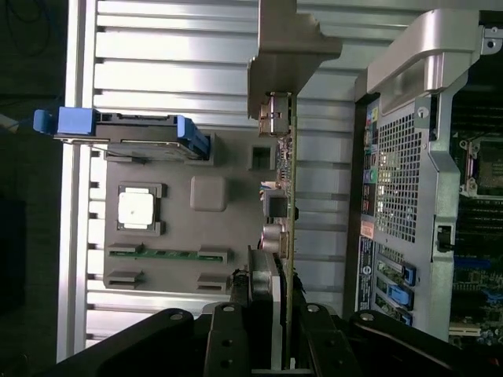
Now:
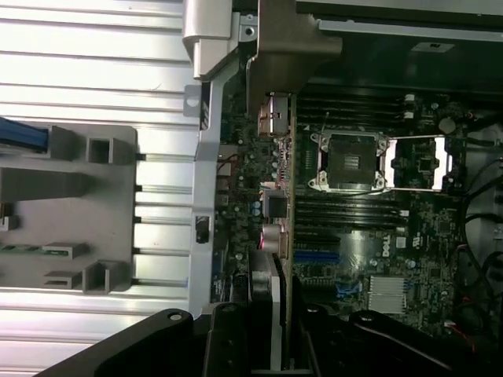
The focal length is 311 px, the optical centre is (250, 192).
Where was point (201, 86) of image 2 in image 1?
[430, 98]
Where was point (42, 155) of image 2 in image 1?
[204, 162]
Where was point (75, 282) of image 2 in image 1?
[226, 287]
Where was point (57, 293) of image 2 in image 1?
[200, 298]
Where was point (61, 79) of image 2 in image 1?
[206, 86]
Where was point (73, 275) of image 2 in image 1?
[225, 280]
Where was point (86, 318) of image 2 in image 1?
hidden
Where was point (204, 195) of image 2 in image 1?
[449, 205]
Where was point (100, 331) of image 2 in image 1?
hidden
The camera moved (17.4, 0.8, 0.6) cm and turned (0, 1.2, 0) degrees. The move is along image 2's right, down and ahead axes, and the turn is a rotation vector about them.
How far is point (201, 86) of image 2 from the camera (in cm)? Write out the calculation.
Same point in image 1: (430, 98)
Lens distortion: small
Without the rotation = (430, 98) rotated by (0, -1.2, 0) degrees = (421, 99)
Disparity in x = 421 − 201 = 220 px
Pixels from centre = 421 − 250 = 171 px
Depth = (focal length × move right − pixels from centre × move ahead) ÷ disparity = (311 × 17.4 − 171 × 0.6) ÷ 220 = (5411.4 − 102.6) ÷ 220 = 5308.8 ÷ 220 = 24.1 cm
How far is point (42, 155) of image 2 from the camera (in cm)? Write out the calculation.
Same point in image 1: (204, 162)
Lens distortion: small
Without the rotation = (204, 162) rotated by (0, -1.2, 0) degrees = (197, 162)
Disparity in x = 197 − 42 = 155 px
Pixels from centre = 197 − 250 = -53 px
Depth = (focal length × move right − pixels from centre × move ahead) ÷ disparity = (311 × 17.4 − (-53) × 0.6) ÷ 155 = (5411.4 − (-31.8)) ÷ 155 = 5443.2 ÷ 155 = 35.1 cm
